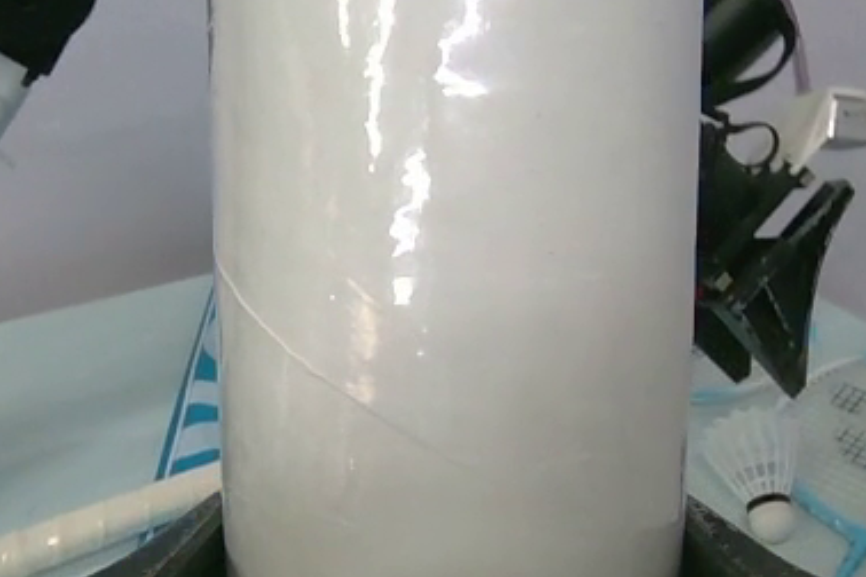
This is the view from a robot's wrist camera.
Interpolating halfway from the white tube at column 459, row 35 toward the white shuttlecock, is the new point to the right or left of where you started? Right
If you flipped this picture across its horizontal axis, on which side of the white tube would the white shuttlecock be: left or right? Right
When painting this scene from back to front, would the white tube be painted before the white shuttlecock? No
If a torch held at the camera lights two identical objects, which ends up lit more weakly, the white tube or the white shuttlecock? The white shuttlecock
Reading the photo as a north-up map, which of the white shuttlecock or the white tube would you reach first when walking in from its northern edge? The white tube
